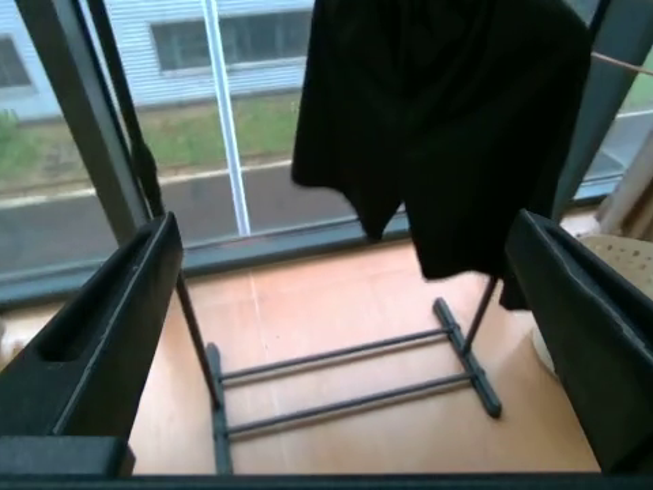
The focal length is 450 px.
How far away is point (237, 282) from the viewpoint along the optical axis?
1.521 m

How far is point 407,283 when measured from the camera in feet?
5.098

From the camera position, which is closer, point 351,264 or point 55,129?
point 55,129

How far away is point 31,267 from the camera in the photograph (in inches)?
56.25

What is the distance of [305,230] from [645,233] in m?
1.272

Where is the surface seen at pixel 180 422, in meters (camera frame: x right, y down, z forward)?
(-0.407, 0.491, 1.215)

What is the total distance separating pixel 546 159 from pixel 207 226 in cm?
116.6

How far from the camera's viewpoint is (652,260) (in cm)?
130.8

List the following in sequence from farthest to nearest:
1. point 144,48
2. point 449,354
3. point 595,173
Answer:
1. point 595,173
2. point 449,354
3. point 144,48

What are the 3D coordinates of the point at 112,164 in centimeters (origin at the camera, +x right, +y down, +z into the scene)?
(-53.6, -20.2, 109.1)

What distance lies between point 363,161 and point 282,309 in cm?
80.3

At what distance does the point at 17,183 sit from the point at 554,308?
4.646 feet

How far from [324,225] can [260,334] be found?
474 millimetres

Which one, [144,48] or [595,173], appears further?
[595,173]

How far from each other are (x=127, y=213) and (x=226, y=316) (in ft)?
1.485

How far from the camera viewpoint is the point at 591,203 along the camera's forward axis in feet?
6.057

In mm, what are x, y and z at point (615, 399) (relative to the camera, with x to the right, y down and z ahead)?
(90, 48, 141)

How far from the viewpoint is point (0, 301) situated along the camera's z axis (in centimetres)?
138.0

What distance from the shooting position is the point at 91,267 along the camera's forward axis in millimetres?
1472

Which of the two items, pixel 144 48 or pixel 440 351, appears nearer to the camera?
pixel 144 48

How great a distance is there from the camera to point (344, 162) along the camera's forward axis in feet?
2.694

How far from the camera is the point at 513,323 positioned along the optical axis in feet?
4.838

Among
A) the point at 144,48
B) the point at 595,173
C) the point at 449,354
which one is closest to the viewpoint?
the point at 144,48
